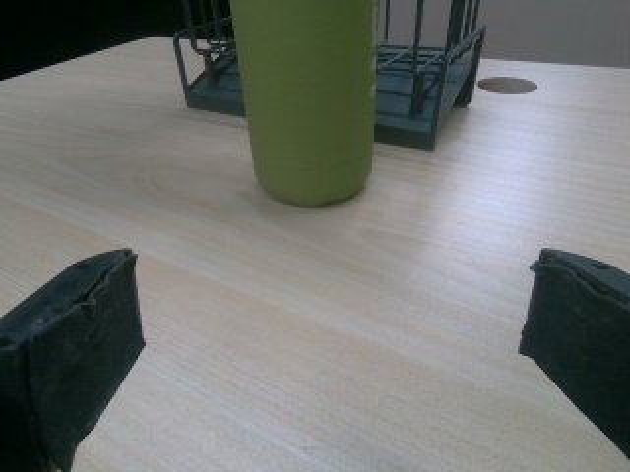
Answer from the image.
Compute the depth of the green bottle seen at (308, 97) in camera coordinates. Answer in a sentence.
From where the picture was taken, the green bottle seen at (308, 97) is about 21 cm away.
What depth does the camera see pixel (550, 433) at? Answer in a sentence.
Relative to the camera, pixel (550, 433) sits at a depth of 13 cm.
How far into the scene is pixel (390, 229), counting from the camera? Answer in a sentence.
The estimated depth of pixel (390, 229) from the camera is 22 cm.
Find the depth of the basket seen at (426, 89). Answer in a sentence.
Measured from the camera, the basket seen at (426, 89) is 31 cm away.
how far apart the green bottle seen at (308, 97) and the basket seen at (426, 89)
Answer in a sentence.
The segment joining the green bottle seen at (308, 97) and the basket seen at (426, 89) has a length of 14 cm.
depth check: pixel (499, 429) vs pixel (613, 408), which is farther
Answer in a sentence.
Of pixel (499, 429) and pixel (613, 408), the camera is farther from pixel (499, 429).
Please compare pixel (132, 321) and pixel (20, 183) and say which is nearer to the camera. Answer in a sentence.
Comparing pixel (132, 321) and pixel (20, 183), the smaller distance from the camera belongs to pixel (132, 321).
